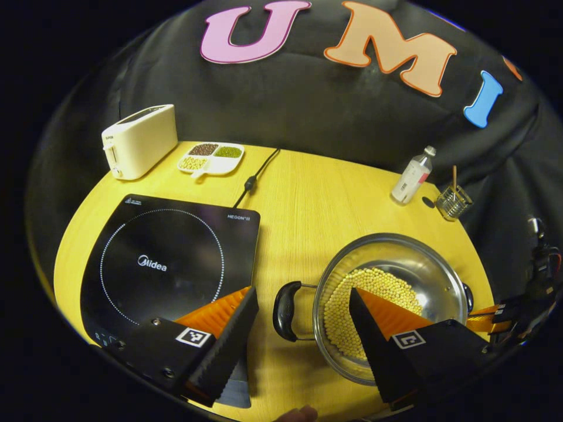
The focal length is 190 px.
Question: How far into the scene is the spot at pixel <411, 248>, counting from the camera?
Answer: about 222 millimeters

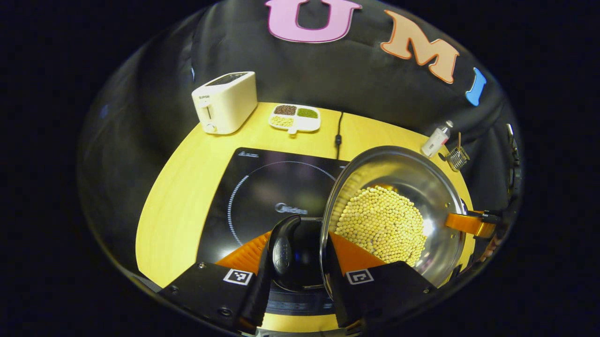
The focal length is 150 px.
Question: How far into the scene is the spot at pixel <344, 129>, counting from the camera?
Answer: about 432 millimeters

